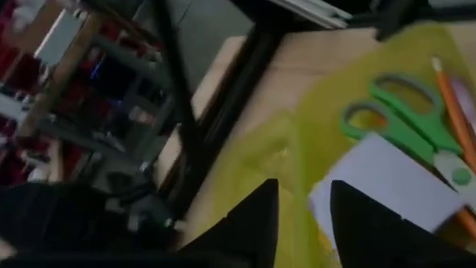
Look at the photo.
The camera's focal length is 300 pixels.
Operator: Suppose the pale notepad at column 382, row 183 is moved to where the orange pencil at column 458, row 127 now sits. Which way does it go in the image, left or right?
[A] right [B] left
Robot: A
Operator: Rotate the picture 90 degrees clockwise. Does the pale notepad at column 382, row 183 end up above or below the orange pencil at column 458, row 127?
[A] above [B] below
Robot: A
